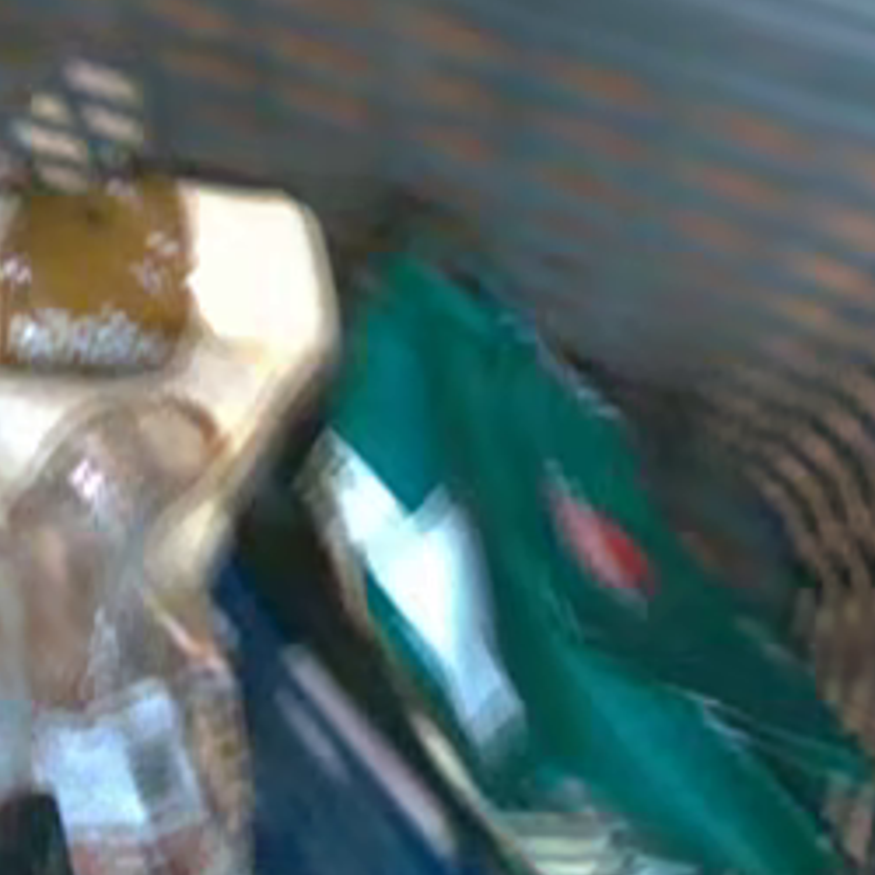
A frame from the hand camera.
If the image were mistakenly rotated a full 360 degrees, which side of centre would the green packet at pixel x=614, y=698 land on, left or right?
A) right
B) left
A)
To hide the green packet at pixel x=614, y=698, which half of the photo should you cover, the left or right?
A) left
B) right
B)
